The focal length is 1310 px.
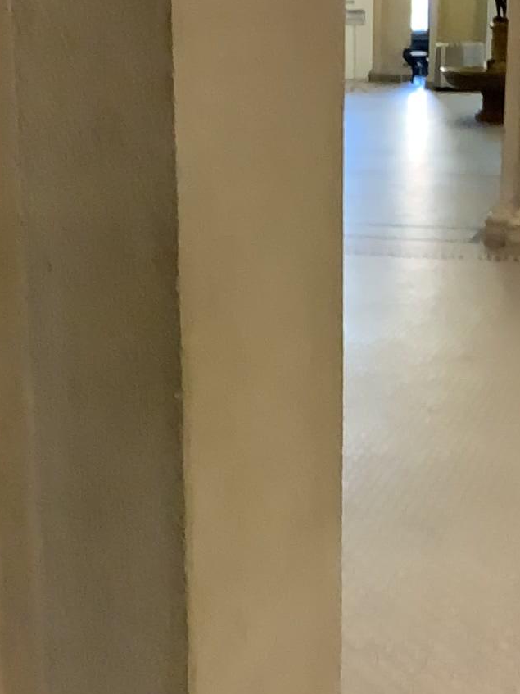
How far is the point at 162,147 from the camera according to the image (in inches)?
53.5

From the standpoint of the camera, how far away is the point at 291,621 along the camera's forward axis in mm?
1903

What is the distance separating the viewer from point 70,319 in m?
1.43

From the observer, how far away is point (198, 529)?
1534 millimetres

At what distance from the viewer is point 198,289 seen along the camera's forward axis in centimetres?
148

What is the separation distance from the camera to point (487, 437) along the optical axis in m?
4.92

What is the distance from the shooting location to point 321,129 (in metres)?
1.84

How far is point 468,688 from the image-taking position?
10.3ft

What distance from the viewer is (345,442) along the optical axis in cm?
482
